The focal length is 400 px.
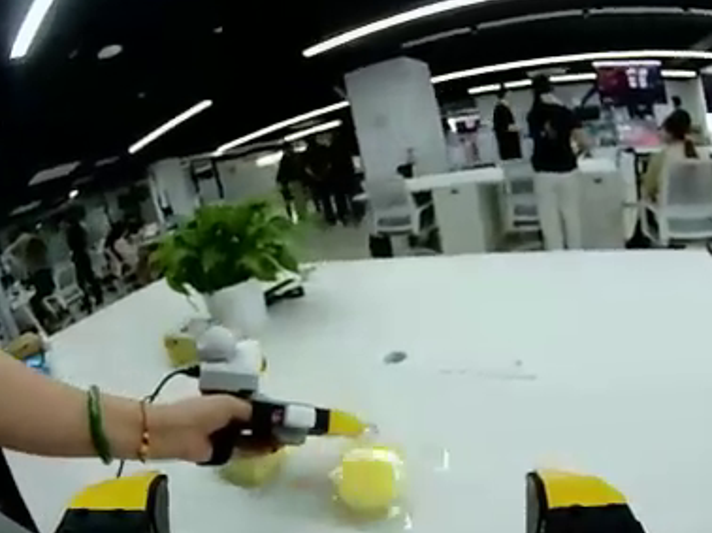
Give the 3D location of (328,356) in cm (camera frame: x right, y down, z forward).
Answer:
(-5.1, 16.7, 72.6)

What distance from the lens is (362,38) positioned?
466.1cm

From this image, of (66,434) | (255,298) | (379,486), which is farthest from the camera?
(255,298)

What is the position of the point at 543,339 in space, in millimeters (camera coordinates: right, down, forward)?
(312, 116, 603)

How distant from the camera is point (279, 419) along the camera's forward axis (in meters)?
0.371

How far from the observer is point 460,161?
569.1 centimetres

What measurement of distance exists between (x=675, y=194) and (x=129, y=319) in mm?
2938

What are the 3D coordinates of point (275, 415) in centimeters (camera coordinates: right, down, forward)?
(-8.0, 14.7, 37.2)

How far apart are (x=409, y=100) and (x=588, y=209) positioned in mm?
3772

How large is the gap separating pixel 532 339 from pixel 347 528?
0.432 metres

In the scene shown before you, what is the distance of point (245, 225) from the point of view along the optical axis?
0.873 m

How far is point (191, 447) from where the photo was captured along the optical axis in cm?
32.4

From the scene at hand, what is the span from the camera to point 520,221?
119.80 inches

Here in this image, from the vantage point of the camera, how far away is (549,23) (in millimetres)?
4424

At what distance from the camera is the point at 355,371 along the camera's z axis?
65.3 cm

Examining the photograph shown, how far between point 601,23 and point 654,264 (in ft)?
19.015

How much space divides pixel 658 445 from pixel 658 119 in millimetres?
3355

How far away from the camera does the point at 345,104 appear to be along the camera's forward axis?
552.9 cm

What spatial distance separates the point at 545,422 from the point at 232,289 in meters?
0.703

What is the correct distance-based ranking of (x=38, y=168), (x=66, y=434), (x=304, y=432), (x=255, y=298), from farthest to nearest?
(x=38, y=168) > (x=255, y=298) > (x=304, y=432) > (x=66, y=434)

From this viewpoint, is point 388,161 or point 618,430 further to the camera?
point 388,161

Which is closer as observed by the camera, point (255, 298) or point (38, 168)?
point (255, 298)

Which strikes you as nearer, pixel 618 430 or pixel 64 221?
pixel 618 430
